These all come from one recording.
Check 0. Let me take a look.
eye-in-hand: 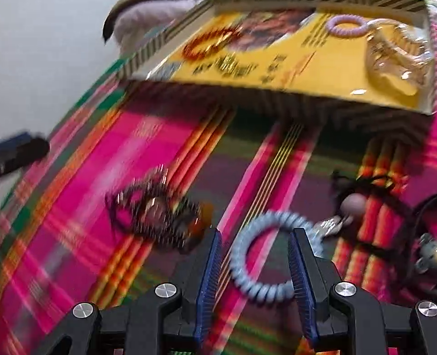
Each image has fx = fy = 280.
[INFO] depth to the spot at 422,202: 121mm.
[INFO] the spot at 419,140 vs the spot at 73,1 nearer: The spot at 419,140.
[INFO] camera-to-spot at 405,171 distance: 153mm.
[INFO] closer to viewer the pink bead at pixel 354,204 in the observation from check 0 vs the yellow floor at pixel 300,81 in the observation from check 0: The pink bead.
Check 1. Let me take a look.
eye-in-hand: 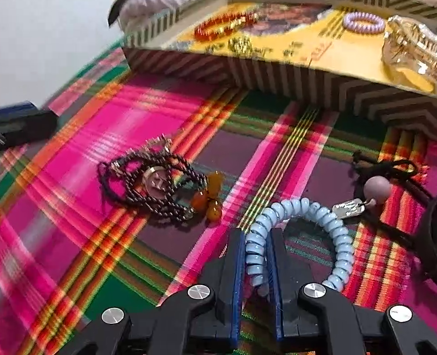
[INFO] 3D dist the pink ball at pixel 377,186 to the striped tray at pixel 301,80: 93mm.
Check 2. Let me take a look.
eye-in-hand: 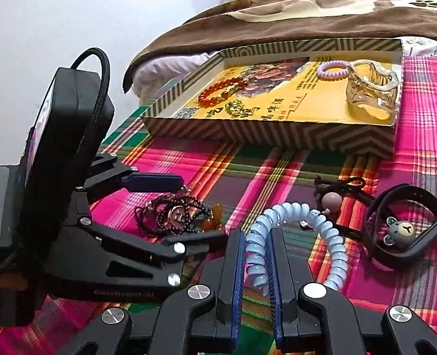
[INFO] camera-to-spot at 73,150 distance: 106mm.
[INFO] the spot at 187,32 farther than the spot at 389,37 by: 371mm.
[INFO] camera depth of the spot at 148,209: 267mm.
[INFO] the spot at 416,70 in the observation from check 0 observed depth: 164mm.
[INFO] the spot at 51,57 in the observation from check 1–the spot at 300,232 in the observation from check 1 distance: 1440mm.
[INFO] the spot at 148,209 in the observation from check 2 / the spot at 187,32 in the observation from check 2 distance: 803mm.
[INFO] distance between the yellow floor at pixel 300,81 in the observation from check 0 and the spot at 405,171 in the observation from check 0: 124mm.
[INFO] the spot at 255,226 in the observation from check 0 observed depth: 163mm.
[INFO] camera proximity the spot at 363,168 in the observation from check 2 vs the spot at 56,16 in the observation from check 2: The spot at 363,168 in the observation from check 2.
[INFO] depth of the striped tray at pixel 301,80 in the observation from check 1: 180mm.
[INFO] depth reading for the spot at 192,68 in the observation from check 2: 747mm.
